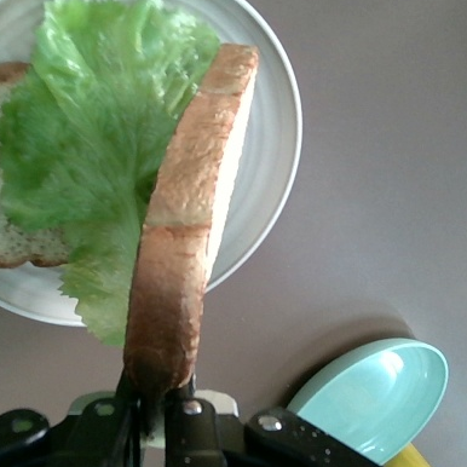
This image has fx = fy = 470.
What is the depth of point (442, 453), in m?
0.62
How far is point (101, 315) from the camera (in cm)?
16.4
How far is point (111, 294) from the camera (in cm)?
16.0
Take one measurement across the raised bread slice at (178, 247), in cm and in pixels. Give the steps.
True span ≈ 10.1 cm
Opposite edges: (148, 391), (223, 43)
Apparent span = √((223 − 148)² + (391 − 43)²) = 356 px
